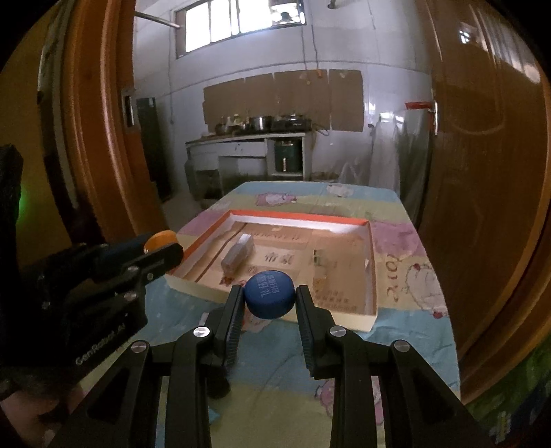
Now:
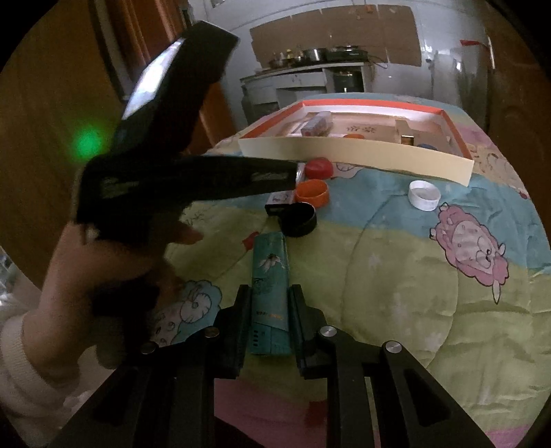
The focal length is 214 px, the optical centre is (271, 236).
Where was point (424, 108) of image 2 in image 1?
[349, 221]
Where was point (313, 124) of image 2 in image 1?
[233, 256]
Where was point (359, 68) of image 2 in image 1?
[300, 138]
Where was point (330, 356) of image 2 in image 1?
on the gripper
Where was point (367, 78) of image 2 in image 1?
[307, 147]
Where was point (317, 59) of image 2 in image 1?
[261, 128]
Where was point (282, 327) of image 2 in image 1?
out of view
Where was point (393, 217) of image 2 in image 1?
[287, 378]
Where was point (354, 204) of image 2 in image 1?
[257, 364]
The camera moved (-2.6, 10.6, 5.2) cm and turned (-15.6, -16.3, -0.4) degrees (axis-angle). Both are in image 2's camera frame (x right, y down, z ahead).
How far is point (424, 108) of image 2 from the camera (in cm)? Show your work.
Match in image 1: (349, 221)
Lens distortion: too large to triangulate
Estimated depth ≈ 25.8 cm
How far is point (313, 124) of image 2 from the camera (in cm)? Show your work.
Match in image 1: (233, 256)
Lens distortion: too large to triangulate
Estimated depth ≈ 28.1 cm
